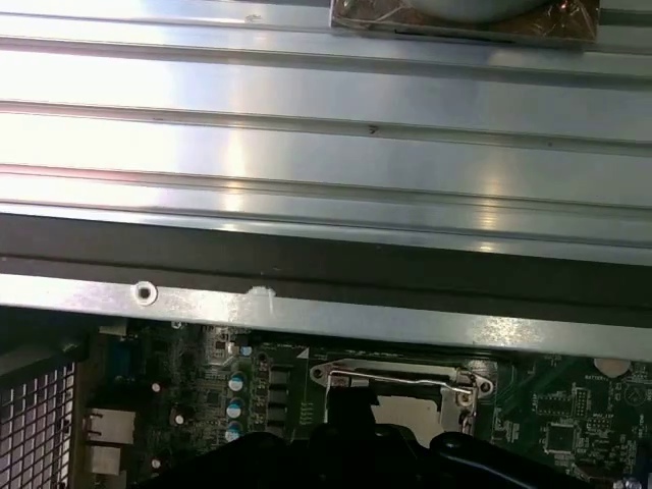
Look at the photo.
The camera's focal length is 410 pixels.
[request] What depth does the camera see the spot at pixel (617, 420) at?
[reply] approximately 22.8 centimetres
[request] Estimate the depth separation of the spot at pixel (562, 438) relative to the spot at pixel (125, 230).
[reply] approximately 15.0 centimetres
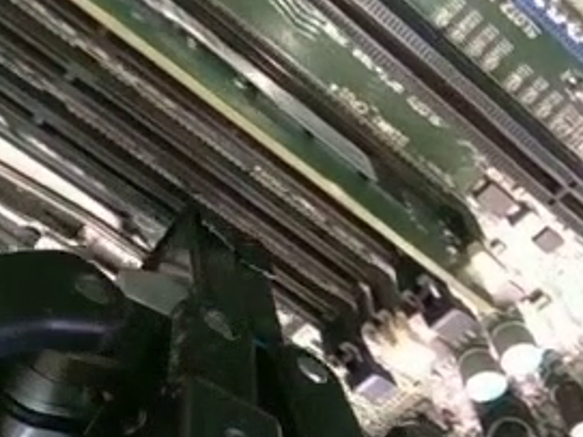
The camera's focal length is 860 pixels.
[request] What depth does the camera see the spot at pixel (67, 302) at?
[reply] approximately 10.7 centimetres
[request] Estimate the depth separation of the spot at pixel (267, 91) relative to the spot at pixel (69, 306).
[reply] approximately 4.8 centimetres
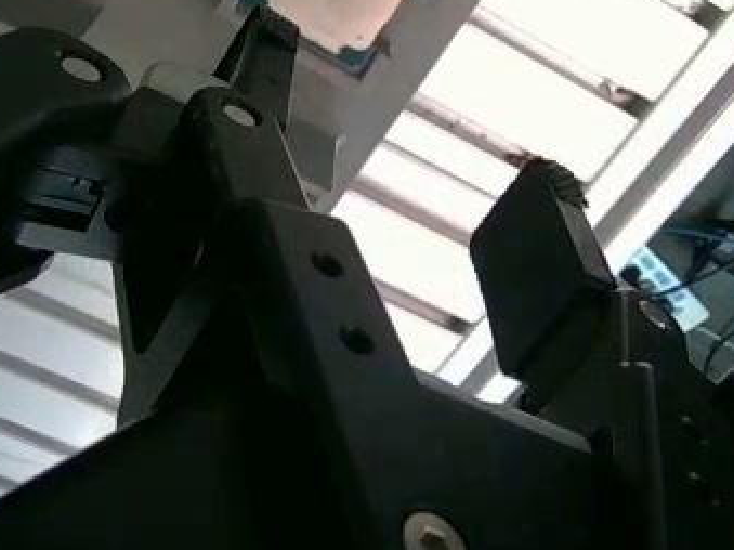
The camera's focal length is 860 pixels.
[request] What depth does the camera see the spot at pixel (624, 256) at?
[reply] approximately 34.7 centimetres
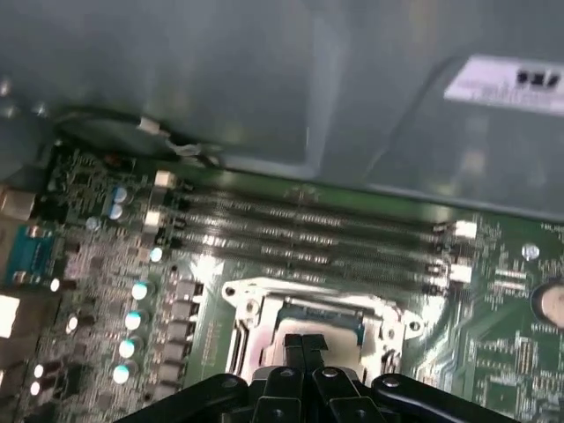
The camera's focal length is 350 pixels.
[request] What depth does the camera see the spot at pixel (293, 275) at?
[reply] approximately 18.1 centimetres
